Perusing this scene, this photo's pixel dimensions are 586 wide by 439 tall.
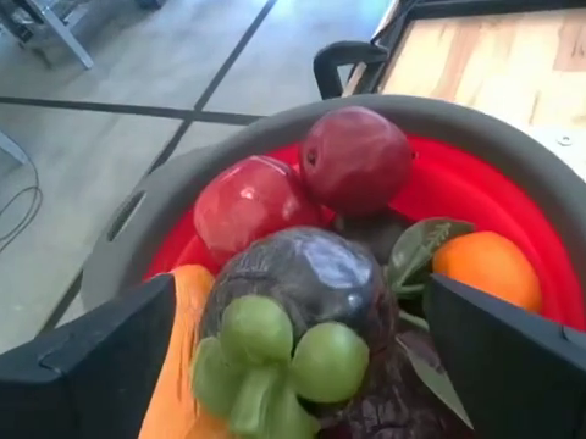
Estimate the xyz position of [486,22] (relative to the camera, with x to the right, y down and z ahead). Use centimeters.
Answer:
(23.8, -24.3, 49.9)

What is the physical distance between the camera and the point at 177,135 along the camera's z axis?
6.306 ft

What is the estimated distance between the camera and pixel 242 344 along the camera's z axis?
0.094 meters

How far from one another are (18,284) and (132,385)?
2021 mm

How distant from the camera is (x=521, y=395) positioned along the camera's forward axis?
7.4cm

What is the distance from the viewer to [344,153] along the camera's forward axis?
149mm

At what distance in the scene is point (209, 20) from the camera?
2.477 m

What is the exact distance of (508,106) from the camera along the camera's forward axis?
42.1 cm

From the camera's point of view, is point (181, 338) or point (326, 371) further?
point (181, 338)

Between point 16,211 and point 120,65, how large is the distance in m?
1.181

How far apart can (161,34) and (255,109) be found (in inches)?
49.66

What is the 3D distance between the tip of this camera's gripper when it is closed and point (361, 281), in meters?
0.016

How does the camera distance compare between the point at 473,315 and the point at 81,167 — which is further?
the point at 81,167

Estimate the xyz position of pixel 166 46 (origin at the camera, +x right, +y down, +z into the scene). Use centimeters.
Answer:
(-80.6, -109.9, 247.1)

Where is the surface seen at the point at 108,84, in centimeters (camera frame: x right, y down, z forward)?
(-118.7, -86.5, 246.5)

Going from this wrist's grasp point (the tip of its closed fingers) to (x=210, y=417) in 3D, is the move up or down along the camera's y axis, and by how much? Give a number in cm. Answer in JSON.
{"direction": "down", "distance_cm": 4.3}

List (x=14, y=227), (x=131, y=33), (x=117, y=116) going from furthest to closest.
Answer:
(x=131, y=33), (x=117, y=116), (x=14, y=227)

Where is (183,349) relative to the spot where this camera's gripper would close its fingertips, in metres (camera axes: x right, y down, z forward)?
(-0.042, 0.025, 0.024)

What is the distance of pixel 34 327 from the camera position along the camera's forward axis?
1515 millimetres

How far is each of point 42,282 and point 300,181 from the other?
1.857 metres

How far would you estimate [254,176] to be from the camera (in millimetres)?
161

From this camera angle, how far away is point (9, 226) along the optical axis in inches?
76.13

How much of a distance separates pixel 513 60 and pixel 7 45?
171.91 inches

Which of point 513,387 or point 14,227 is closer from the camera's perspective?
point 513,387

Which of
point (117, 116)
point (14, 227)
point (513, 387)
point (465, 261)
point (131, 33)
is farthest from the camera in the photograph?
point (131, 33)

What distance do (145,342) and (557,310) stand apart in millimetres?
124

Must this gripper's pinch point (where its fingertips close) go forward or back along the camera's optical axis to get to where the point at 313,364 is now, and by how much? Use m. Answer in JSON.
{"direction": "back", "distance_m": 0.018}
